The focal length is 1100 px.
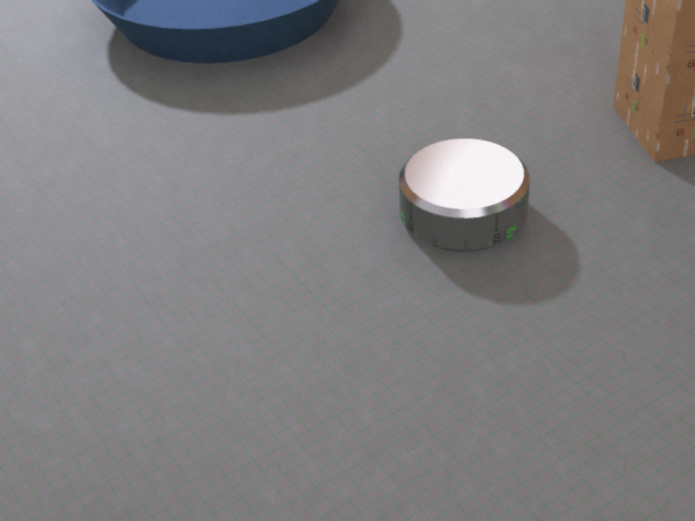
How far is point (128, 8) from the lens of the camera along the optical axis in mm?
982

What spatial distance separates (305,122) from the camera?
2.731 ft

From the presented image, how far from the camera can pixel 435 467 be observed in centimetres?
57.6

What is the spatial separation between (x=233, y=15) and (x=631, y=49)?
36.1cm

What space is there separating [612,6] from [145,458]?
1.913 ft

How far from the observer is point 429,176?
0.712m

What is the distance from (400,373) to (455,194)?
0.132 metres

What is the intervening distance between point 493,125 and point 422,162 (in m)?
0.114

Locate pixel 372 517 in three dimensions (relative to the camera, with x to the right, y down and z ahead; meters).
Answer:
(0.013, 0.130, 0.554)

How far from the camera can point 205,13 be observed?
96.6 cm

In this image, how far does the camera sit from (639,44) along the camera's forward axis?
75.5 cm

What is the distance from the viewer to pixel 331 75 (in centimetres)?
88.1

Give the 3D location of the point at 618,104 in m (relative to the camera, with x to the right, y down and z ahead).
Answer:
(0.200, -0.115, 0.812)

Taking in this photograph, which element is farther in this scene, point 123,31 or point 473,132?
point 123,31

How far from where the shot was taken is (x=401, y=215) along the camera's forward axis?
725 millimetres

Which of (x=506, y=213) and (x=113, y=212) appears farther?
(x=113, y=212)

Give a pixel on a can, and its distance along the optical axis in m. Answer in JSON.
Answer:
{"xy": [464, 194], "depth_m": 0.695}

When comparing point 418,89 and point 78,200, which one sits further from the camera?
point 418,89
